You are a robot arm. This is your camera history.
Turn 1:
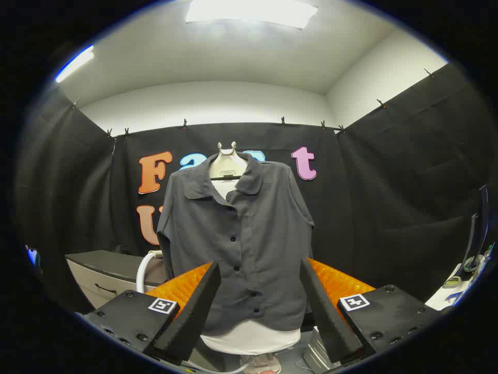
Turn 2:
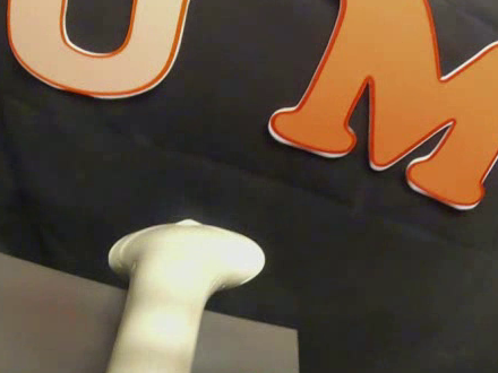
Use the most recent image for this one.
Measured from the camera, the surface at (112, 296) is 0.178m away.
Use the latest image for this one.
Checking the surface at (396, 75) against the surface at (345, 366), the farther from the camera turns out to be the surface at (345, 366).
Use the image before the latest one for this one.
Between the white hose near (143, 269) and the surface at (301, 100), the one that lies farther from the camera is the surface at (301, 100).
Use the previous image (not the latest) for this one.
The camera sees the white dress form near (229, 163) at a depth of 0.557m.
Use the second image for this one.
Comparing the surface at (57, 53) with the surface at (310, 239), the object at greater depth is the surface at (310, 239).
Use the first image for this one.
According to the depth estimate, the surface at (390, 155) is 0.918m from the camera.
